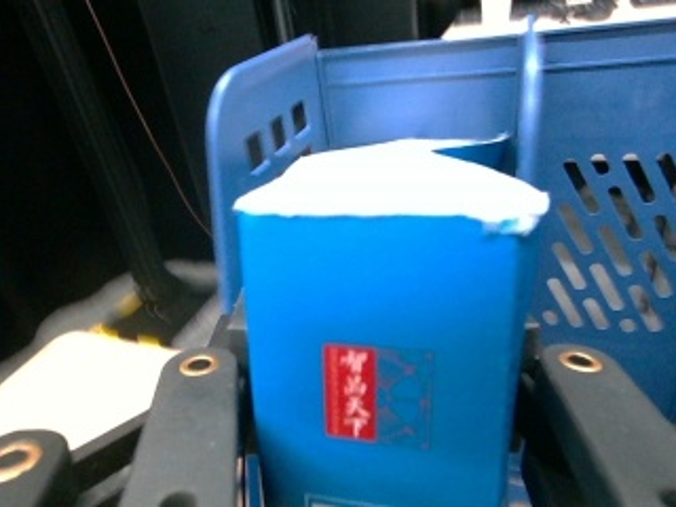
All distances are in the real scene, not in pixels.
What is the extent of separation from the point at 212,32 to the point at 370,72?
128.4 cm

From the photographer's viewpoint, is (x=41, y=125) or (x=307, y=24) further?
(x=307, y=24)

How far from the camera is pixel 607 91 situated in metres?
0.167

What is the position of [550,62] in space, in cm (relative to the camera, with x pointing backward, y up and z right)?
(-16.7, 6.9, 7.7)

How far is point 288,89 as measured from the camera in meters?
0.164

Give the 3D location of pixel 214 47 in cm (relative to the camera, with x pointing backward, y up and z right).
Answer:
(-129.9, 58.9, -35.4)

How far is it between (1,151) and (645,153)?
1.354 meters

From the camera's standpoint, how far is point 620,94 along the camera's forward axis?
0.546 ft

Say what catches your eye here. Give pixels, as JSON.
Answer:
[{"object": "thick blue book", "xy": [383, 349]}]

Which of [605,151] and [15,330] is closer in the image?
[605,151]

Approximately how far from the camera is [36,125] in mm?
1184

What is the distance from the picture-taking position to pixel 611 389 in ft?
0.218

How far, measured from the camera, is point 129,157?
134.0 centimetres

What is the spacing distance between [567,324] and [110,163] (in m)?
1.338

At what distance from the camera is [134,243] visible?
139.9 centimetres

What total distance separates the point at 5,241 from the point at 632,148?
1.355 meters

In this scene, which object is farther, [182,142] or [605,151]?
[182,142]

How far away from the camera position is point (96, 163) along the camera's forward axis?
4.160 ft
